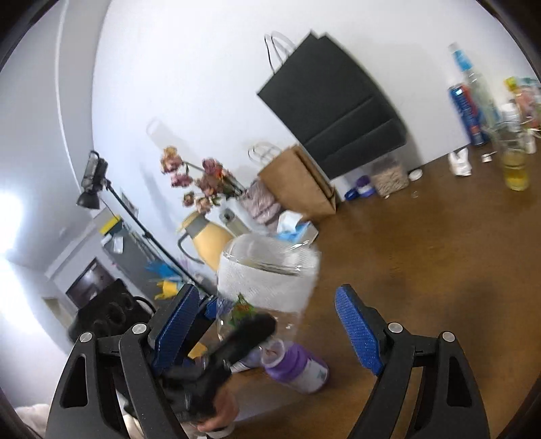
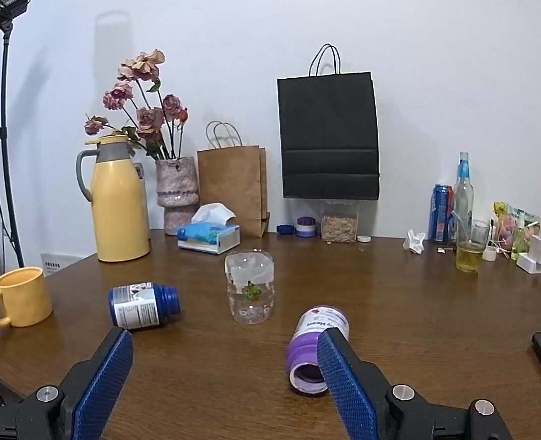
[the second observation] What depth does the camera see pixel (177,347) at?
Approximately 363 millimetres.

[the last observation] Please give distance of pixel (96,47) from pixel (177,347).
Close to 1204 millimetres.

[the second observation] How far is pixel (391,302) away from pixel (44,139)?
Around 1484 millimetres.

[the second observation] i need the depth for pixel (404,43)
Looks like 757 millimetres.

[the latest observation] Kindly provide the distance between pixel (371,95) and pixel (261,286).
Straight line: 562 millimetres.

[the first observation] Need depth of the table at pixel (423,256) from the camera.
Estimated at 283 millimetres.

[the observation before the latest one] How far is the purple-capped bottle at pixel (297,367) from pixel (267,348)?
52 millimetres

